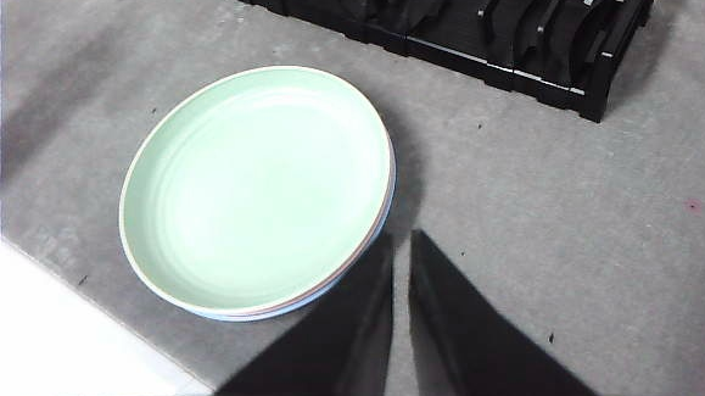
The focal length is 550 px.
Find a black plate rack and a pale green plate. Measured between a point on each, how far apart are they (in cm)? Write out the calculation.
Black plate rack: pixel (540, 34), depth: about 39.2 cm
Pale green plate: pixel (258, 189), depth: about 43.0 cm
Difference in the image plane: about 24.0 cm
Depth difference = 43.0 - 39.2 = 3.8 cm
Straight-line distance = sqrt(difference in the image plane^2 + depth difference^2) = sqrt(24.0^2 + 3.8^2) = 24.3 cm
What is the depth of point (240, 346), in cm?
37.5
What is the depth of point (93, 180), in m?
0.477
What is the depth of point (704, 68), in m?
0.433
